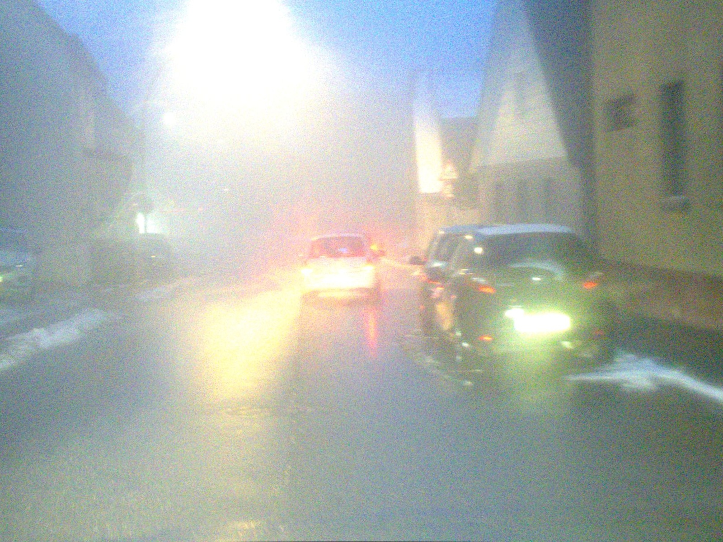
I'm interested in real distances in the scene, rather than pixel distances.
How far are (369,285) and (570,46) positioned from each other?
246 inches

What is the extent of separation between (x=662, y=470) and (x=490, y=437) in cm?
195

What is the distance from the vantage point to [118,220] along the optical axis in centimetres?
4689

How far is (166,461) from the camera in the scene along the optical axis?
34.6 feet

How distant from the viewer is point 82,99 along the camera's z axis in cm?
4171

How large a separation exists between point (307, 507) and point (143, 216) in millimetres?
37283

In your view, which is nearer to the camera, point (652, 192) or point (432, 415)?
point (432, 415)

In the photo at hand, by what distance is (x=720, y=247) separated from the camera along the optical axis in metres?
18.2

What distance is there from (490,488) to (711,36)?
10.6 m

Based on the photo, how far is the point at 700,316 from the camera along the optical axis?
19.3 m

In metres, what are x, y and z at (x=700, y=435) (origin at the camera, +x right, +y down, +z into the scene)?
(2.41, 1.17, 11.06)

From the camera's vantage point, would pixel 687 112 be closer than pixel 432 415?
No

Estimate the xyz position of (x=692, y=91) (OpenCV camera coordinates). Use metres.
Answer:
(4.22, -2.28, 19.78)

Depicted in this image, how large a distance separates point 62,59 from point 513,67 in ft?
43.7

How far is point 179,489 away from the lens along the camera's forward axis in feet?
31.1

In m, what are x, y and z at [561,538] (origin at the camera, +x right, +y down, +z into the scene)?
(0.99, 1.32, 7.68)

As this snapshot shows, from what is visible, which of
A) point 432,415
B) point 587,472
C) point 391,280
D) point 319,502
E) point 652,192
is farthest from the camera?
point 391,280

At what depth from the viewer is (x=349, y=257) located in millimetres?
31285

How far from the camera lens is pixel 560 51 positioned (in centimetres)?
3099

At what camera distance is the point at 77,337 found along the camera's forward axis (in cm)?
2271

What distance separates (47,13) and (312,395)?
29.3 metres

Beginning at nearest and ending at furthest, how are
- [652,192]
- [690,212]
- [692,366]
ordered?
[692,366], [690,212], [652,192]
